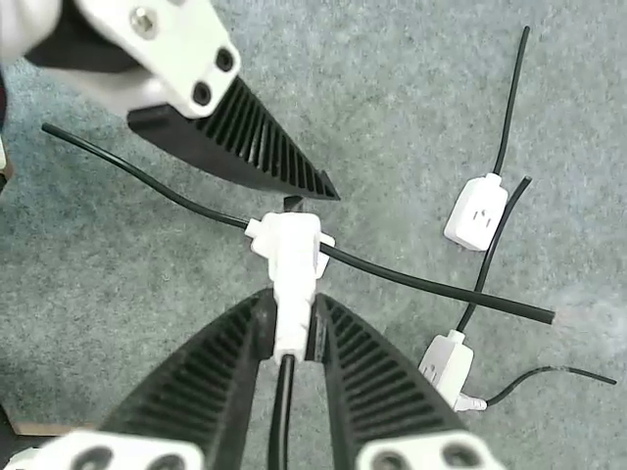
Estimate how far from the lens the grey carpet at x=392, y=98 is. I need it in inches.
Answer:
About 12.7 inches.
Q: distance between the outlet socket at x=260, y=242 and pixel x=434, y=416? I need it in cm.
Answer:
The distance is about 20.5 centimetres.
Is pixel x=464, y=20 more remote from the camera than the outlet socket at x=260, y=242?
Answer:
Yes
